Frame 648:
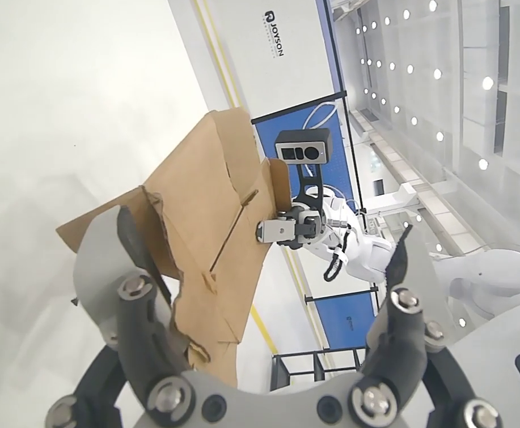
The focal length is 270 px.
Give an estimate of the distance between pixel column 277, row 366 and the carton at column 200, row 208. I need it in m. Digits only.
2.63
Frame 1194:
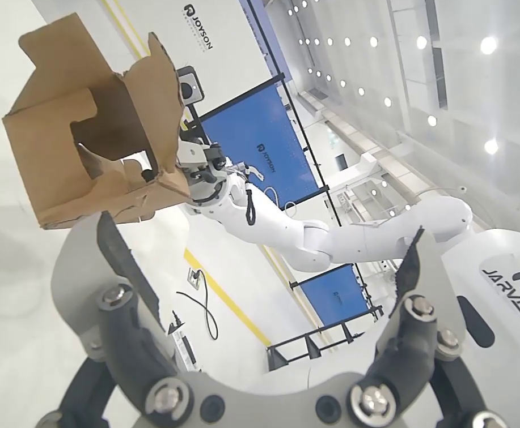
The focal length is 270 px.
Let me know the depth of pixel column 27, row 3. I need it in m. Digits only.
0.47
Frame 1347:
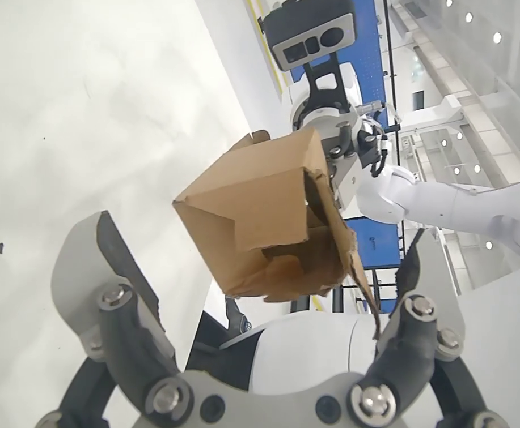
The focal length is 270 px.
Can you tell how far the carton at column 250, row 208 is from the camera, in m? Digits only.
0.14
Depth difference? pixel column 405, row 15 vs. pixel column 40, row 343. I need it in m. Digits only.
5.23
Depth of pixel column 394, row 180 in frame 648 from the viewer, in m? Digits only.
6.21
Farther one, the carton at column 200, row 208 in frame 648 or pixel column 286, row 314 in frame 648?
pixel column 286, row 314 in frame 648
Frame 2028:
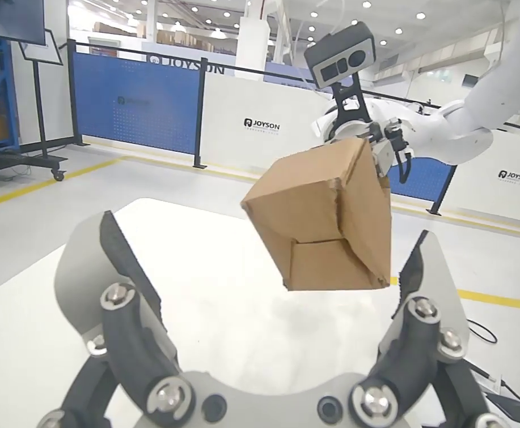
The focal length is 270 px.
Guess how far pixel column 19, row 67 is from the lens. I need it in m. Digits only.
2.42
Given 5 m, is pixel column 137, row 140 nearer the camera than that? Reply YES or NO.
YES
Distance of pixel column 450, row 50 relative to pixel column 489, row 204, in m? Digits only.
3.81
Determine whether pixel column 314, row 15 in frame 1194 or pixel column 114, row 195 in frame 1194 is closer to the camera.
pixel column 114, row 195 in frame 1194
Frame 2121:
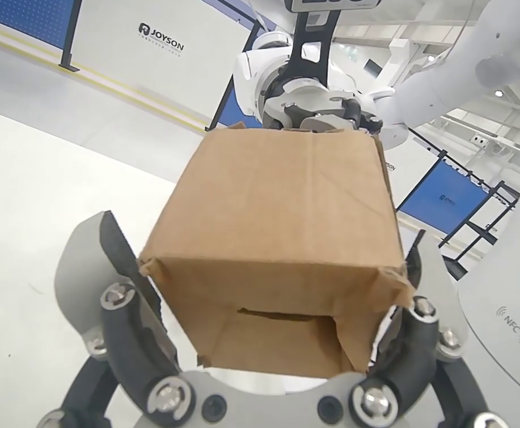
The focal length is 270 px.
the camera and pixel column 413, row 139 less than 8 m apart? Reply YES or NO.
YES
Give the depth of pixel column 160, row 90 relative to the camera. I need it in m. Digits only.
2.75
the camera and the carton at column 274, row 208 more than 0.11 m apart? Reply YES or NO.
NO
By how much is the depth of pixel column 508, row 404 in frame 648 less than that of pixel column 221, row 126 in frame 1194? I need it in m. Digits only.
2.78
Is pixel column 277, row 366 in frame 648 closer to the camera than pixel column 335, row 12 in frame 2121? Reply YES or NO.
NO
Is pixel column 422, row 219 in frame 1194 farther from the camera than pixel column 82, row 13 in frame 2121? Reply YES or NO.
NO
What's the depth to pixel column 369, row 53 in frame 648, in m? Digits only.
6.18
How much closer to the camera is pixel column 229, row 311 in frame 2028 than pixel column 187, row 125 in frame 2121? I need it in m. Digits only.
2.43
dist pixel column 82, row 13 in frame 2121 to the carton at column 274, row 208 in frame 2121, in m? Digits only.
3.20
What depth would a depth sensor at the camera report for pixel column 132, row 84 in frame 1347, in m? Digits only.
0.34
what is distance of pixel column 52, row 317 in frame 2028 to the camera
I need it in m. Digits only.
0.36
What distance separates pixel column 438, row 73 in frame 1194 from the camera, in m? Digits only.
4.23
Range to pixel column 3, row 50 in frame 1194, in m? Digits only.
0.38
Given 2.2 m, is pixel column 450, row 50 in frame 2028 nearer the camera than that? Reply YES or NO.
NO
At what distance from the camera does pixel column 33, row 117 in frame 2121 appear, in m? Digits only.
1.64
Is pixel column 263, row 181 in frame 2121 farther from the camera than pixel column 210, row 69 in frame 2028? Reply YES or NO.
NO
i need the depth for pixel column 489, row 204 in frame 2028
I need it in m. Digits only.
3.08
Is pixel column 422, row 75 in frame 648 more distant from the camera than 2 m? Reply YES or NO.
YES
